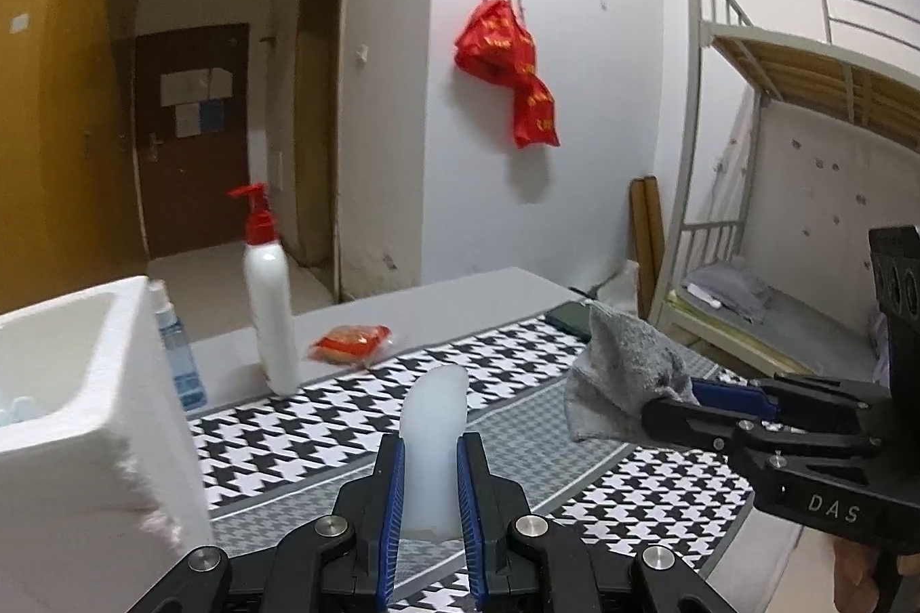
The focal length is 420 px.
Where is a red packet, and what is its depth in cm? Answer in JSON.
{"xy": [352, 341], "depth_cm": 44.7}
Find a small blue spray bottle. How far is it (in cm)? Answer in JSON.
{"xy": [172, 341], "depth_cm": 33.4}
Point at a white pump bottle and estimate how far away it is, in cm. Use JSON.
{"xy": [269, 307], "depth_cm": 34.5}
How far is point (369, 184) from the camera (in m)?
1.75
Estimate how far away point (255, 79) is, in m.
2.93
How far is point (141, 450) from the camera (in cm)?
13.9
